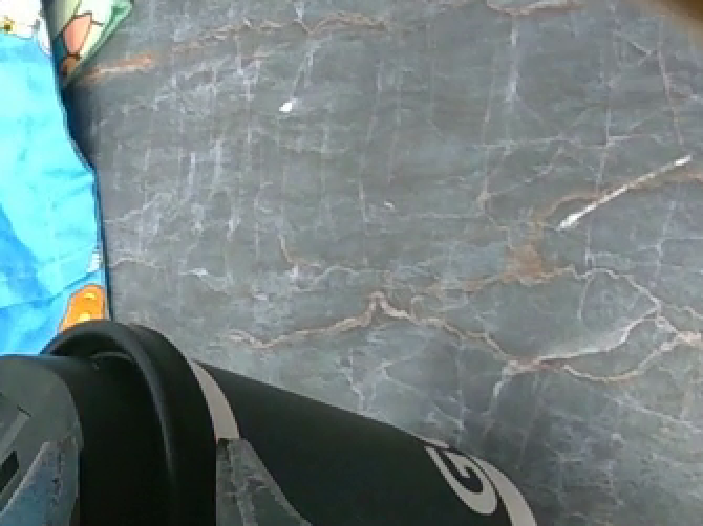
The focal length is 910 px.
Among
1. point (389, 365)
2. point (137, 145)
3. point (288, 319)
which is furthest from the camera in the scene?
point (137, 145)

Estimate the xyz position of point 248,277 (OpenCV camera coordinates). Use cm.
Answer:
(-3.6, 0.5, 31.2)

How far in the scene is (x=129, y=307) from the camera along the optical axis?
345 millimetres

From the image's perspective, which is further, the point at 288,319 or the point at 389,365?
the point at 288,319

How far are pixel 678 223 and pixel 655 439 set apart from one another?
0.051 m

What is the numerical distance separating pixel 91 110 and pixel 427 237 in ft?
0.598

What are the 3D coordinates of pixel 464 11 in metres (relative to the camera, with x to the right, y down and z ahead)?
(0.031, -0.072, 0.283)

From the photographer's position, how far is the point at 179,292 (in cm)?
33.1

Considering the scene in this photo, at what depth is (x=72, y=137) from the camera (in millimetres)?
371

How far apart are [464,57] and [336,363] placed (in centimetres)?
9.7

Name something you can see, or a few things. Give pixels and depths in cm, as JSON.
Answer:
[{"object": "lid", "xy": [158, 520], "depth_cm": 13.4}]

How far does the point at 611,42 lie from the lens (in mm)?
255

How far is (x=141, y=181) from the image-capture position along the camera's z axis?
0.356 meters

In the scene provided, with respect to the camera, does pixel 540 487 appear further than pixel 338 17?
No

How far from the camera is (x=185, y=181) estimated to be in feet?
1.119

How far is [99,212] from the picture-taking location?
0.368m

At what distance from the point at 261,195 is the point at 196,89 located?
0.195 feet

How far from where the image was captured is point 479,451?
25.0 centimetres
